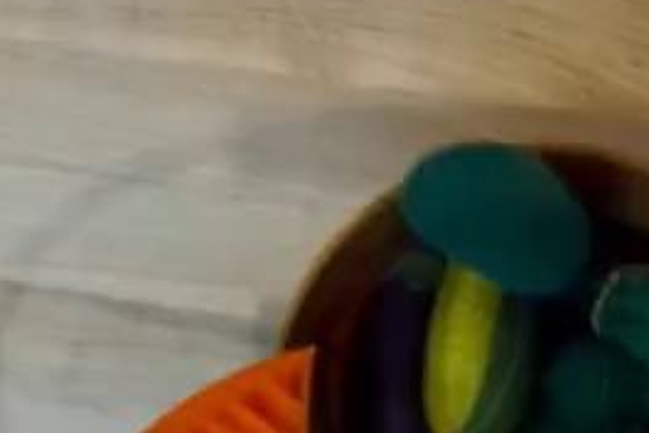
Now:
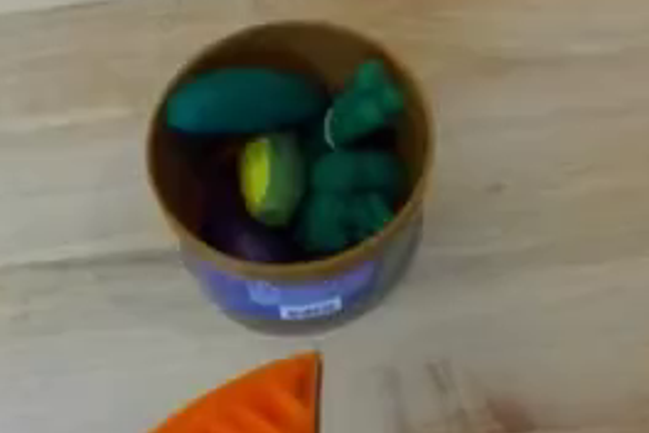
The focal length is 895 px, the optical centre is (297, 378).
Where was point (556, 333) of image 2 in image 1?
out of view
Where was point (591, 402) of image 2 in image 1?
out of view
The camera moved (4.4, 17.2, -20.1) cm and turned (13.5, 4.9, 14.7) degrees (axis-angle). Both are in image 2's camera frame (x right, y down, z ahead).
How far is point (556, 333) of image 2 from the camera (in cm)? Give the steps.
Match in image 1: out of view, so can't triangulate
Estimated depth ~ 42.7 cm
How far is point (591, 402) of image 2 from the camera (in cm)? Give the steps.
Match in image 1: out of view, so can't triangulate
Estimated depth ~ 41.8 cm
